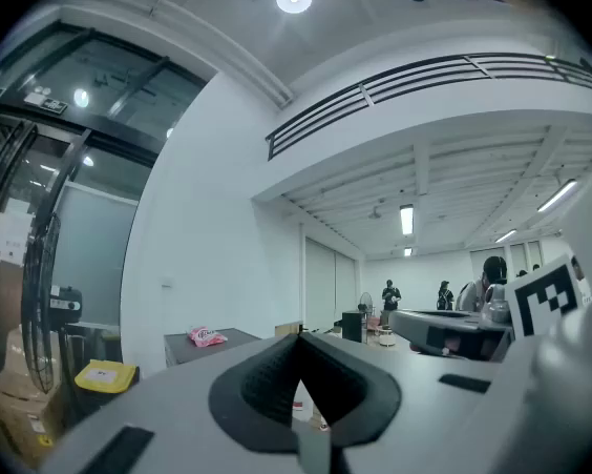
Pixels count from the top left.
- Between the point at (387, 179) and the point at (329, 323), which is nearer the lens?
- the point at (387, 179)
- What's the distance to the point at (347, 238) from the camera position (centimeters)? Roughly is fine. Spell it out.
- four hundred twelve centimetres
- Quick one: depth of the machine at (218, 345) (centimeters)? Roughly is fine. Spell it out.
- seventy-eight centimetres
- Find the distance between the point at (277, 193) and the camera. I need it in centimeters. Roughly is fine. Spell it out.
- one hundred ninety-three centimetres
